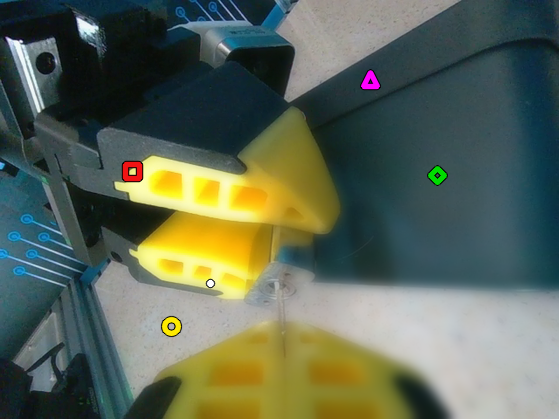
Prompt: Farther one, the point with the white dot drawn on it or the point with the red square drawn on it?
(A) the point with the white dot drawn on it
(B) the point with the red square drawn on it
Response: (A)

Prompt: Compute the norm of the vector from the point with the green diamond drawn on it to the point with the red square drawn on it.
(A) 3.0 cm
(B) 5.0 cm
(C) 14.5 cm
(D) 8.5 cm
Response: (D)

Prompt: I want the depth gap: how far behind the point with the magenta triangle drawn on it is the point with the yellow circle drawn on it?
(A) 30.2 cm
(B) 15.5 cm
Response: (A)

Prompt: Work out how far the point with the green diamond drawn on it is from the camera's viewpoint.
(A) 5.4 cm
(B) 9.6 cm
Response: (B)

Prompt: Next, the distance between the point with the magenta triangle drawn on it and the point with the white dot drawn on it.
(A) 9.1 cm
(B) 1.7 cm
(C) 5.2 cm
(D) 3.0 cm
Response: (A)

